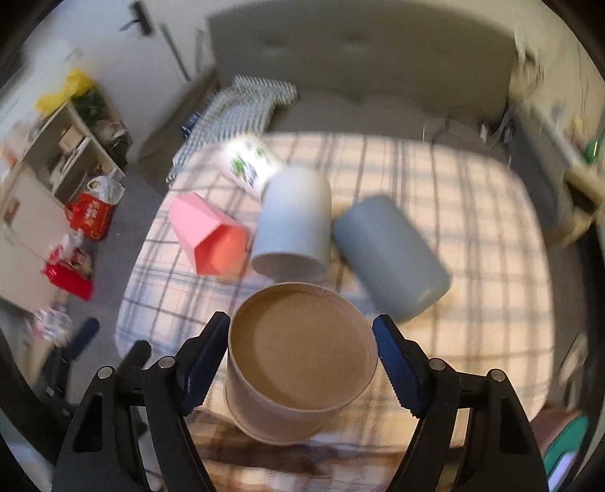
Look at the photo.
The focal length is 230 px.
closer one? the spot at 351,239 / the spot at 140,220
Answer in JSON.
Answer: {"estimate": "spot at 351,239"}
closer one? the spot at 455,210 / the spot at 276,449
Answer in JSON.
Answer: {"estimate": "spot at 276,449"}
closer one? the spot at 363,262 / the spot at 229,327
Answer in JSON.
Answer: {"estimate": "spot at 229,327"}
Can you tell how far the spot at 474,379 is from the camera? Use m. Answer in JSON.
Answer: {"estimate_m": 0.064}
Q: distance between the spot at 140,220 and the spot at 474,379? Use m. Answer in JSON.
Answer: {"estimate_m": 1.413}
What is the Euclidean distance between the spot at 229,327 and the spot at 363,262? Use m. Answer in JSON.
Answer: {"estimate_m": 0.122}
